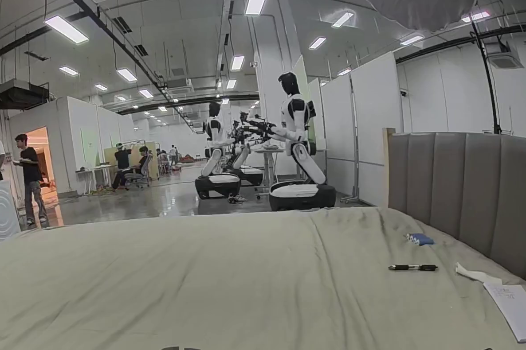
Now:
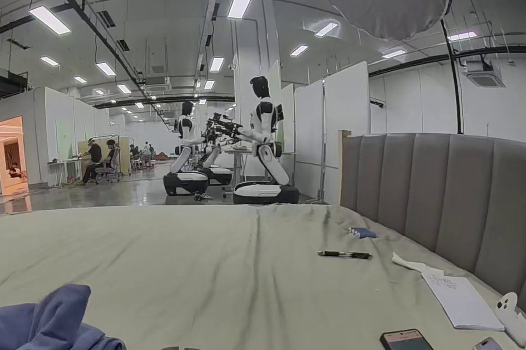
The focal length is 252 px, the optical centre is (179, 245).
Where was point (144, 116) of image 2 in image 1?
[167, 120]
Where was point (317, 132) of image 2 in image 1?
[347, 126]
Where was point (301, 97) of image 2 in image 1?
[328, 91]
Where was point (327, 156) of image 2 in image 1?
[360, 150]
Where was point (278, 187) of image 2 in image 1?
[315, 186]
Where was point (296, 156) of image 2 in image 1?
[327, 152]
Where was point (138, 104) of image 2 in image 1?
[161, 108]
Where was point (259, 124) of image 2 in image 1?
[292, 122]
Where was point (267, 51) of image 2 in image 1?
[287, 46]
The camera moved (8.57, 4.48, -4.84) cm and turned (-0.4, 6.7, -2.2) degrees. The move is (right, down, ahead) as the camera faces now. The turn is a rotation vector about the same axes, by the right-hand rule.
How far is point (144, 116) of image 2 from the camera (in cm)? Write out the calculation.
Same point in image 1: (167, 120)
Lens distortion: too large to triangulate
Estimated depth ≈ 713.3 cm
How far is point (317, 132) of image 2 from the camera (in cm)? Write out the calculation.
Same point in image 1: (347, 126)
Lens distortion: too large to triangulate
Estimated depth ≈ 299.1 cm
